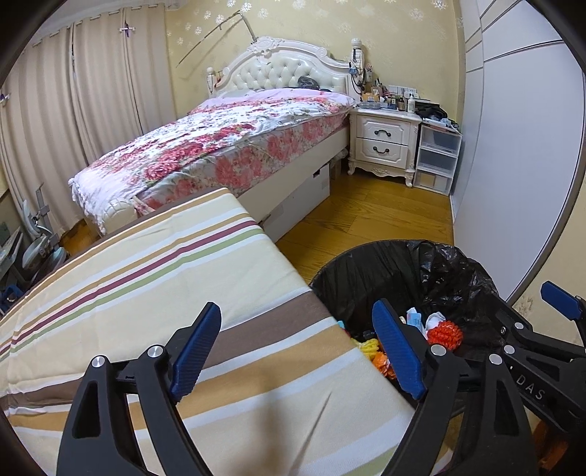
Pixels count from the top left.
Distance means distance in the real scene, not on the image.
distance the point at <304, 78> and the point at <458, 96> -> Between the point at <304, 78> and the point at <458, 96>, the distance is 1.36 meters.
depth from camera for the point at <272, 69> -> The camera sees the point at <272, 69> at a depth of 1.71 meters.
Please report the distance between the lens and the point at <304, 78>. -> The depth of the point at <304, 78> is 1.61 meters.
